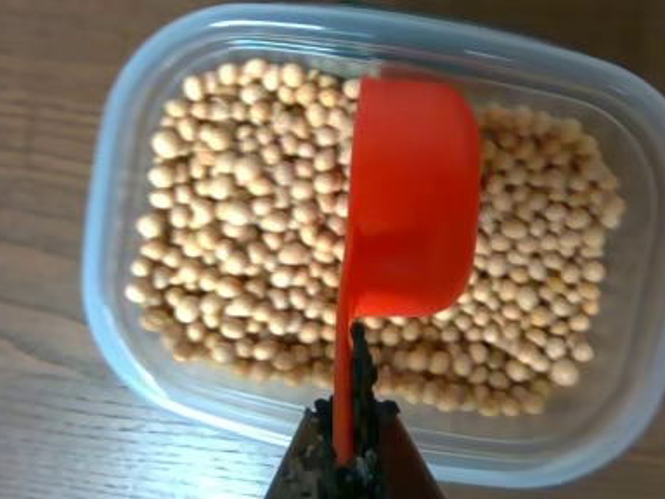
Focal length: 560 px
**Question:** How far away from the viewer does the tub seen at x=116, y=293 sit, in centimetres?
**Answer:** Its depth is about 15.7 centimetres.

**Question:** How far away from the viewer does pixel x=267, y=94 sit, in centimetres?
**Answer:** Its depth is about 16.4 centimetres.

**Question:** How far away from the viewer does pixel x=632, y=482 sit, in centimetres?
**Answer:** Its depth is about 22.1 centimetres.

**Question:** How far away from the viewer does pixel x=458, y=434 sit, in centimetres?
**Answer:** Its depth is about 16.1 centimetres.

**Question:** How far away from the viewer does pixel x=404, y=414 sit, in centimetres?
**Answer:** Its depth is about 16.7 centimetres.

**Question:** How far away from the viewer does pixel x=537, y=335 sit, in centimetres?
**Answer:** Its depth is about 17.1 centimetres.

